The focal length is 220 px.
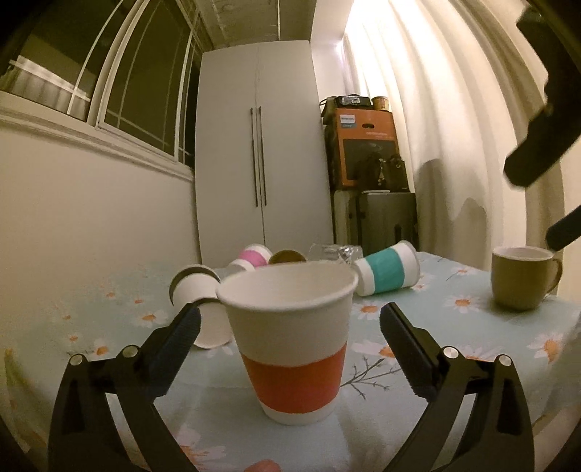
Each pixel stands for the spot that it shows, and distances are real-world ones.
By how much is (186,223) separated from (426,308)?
1.537m

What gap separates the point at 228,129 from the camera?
4.943ft

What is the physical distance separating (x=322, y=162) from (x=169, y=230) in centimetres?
114.7

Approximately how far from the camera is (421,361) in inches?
2.60

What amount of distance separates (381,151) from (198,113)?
1.419 metres

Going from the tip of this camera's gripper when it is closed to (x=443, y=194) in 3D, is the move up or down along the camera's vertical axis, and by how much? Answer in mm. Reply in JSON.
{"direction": "up", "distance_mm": 264}

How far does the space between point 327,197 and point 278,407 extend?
157.0 centimetres

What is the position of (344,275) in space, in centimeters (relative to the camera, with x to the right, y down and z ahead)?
(2.9, 1.7, 12.1)

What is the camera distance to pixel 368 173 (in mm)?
1168

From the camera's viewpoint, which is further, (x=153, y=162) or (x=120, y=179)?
(x=153, y=162)

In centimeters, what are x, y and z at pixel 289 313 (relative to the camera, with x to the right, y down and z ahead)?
(-0.1, 2.7, 8.3)

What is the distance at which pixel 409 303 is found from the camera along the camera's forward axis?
0.263 m

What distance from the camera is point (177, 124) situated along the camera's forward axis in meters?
1.288

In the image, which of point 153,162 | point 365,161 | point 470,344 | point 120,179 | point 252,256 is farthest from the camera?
point 365,161

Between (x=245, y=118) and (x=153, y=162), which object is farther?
(x=245, y=118)

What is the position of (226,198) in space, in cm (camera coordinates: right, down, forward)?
(-47.9, -33.0, 156.8)

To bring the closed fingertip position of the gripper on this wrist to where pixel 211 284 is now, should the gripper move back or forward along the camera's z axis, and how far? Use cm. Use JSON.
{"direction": "forward", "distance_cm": 10.3}

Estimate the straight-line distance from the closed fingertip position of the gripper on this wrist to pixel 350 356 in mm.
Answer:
93

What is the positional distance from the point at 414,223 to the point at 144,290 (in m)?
1.230

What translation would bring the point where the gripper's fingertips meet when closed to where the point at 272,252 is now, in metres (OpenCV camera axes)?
(-0.136, 0.029, 1.492)

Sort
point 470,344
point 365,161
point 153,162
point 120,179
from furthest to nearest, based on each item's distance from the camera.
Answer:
point 365,161 > point 153,162 > point 120,179 > point 470,344

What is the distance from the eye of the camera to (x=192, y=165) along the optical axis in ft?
5.197

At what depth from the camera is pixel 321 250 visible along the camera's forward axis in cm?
38.7

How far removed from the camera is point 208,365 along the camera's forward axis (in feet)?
0.561

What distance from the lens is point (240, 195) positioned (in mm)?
1569

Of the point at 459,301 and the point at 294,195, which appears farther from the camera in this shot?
the point at 294,195

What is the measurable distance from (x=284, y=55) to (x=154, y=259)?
187.1 cm
